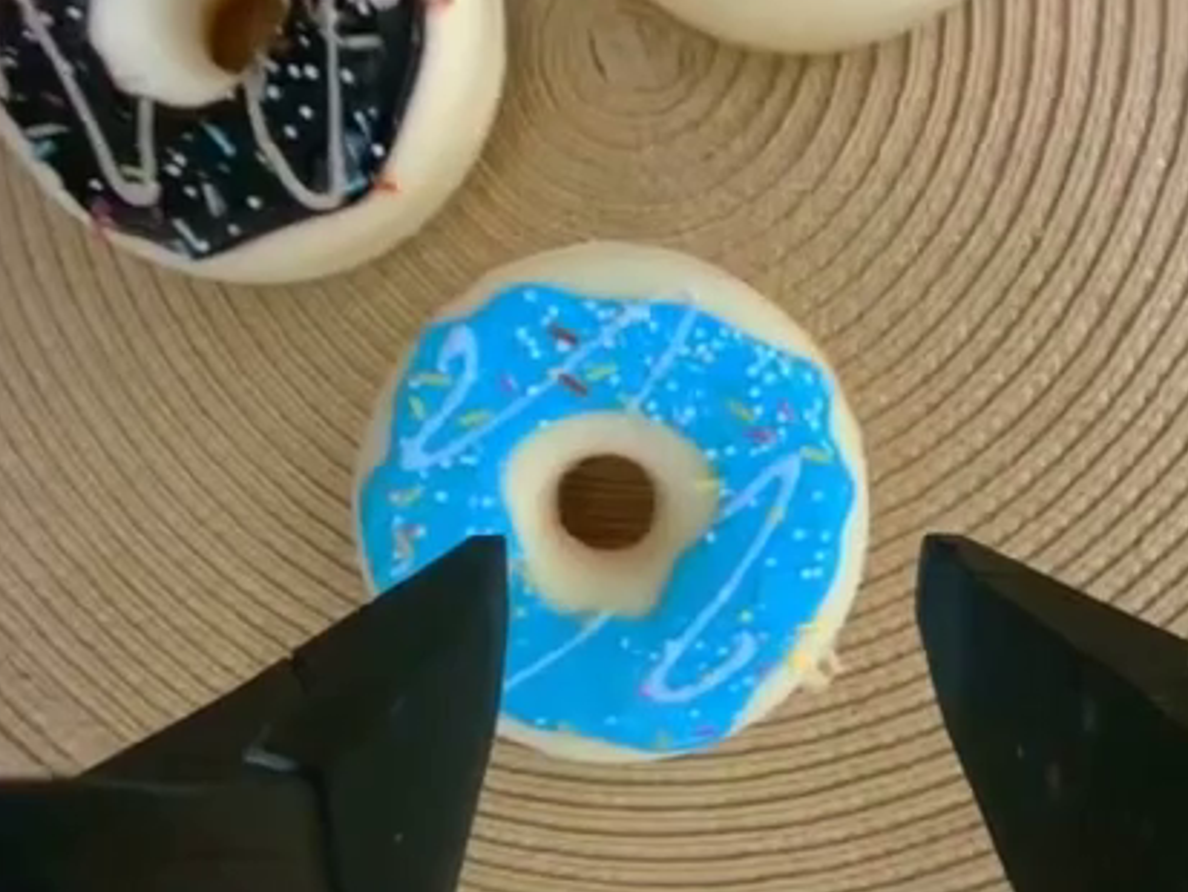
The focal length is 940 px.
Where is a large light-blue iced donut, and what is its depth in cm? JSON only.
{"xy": [608, 349], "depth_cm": 13.4}
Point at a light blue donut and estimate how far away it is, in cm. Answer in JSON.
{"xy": [640, 686], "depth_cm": 13.7}
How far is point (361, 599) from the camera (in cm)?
17.0
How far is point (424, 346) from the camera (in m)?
0.138
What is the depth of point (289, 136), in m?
0.134
